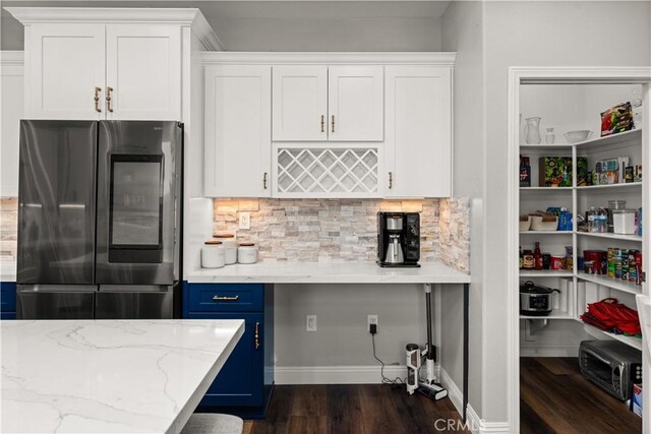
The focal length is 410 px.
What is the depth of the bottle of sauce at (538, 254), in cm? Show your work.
Edges: (536, 242), (539, 269)
Real span ≈ 25.2 cm
Apparent span = √((539 - 536)² + (269 - 242)²) = 27 px
Depth = focal length · real span / apparent span = 410 · 25.2 / 27 = 382.7 cm
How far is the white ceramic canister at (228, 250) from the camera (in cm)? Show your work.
Edges: (220, 233), (235, 264)
Real span ≈ 24.5 cm
Apparent span = √((235 - 220)² + (264 - 233)²) = 34 px
Depth = focal length · real span / apparent span = 410 · 24.5 / 34 = 295.4 cm
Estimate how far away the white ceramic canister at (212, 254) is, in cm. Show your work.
Edges: (212, 239), (212, 268)
Real span ≈ 19.1 cm
Apparent span = 268 - 239 = 29 px
Depth = focal length · real span / apparent span = 410 · 19.1 / 29 = 270.0 cm
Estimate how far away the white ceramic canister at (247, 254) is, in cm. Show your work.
Edges: (247, 242), (247, 264)
Real span ≈ 15.6 cm
Apparent span = 264 - 242 = 22 px
Depth = focal length · real span / apparent span = 410 · 15.6 / 22 = 290.7 cm
